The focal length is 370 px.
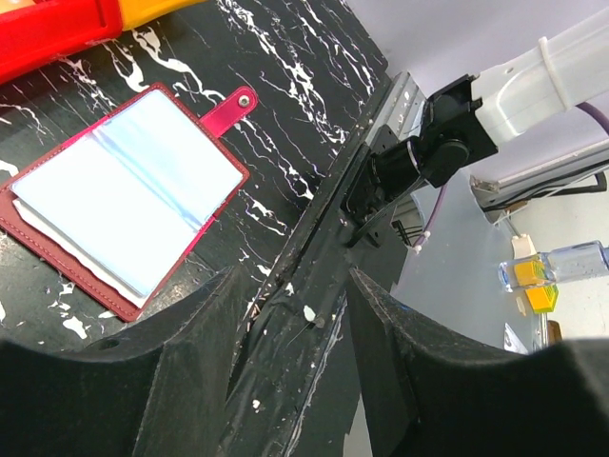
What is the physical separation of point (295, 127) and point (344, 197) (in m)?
0.095

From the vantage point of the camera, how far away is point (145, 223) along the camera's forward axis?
0.245 meters

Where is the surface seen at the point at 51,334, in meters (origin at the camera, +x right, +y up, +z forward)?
(-0.133, -0.056, 0.199)

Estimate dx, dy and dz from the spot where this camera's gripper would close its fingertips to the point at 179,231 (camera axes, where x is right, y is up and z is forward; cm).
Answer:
(-8.1, 1.8, 11.1)

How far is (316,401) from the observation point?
0.995 ft

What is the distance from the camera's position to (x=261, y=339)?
0.292m

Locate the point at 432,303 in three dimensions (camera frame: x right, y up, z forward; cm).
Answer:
(17.4, -9.2, 48.0)

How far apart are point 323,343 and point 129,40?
29.8 cm

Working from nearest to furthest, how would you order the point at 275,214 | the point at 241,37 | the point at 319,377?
1. the point at 319,377
2. the point at 275,214
3. the point at 241,37

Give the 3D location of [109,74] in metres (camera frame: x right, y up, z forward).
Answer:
(-0.138, 0.115, 0.271)

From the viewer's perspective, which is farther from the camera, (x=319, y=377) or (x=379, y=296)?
(x=319, y=377)

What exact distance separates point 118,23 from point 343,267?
10.99 inches

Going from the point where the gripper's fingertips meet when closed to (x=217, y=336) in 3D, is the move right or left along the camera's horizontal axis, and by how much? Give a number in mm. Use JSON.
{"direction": "left", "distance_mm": 21}

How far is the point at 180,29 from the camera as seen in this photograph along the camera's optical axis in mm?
332

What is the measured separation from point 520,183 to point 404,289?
16.22 inches

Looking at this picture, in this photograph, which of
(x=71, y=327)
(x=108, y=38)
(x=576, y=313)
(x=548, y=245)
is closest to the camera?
(x=71, y=327)

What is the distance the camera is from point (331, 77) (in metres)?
0.486

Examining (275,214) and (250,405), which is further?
(275,214)

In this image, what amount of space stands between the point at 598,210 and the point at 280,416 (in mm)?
3213

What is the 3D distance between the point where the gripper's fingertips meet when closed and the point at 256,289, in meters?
0.156

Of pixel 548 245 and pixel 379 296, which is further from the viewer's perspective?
pixel 548 245

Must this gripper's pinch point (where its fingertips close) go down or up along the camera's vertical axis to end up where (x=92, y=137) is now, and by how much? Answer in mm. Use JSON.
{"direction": "up", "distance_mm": 79}

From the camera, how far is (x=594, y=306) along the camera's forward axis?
2.241 m

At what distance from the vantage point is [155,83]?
0.290 meters

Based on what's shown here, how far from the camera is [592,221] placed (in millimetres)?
2610

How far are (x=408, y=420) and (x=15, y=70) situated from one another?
0.249 meters

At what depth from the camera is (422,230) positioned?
1.699 ft
